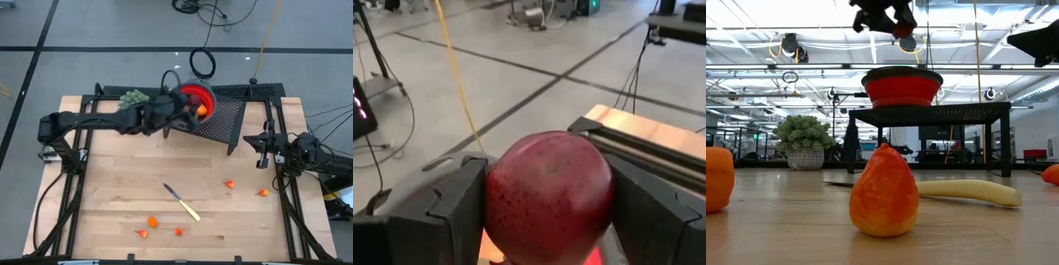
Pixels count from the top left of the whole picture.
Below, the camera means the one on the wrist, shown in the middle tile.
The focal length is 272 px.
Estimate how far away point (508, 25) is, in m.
4.706
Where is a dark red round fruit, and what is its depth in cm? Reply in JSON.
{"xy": [548, 197], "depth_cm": 7.5}
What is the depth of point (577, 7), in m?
4.688
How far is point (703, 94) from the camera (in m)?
2.390
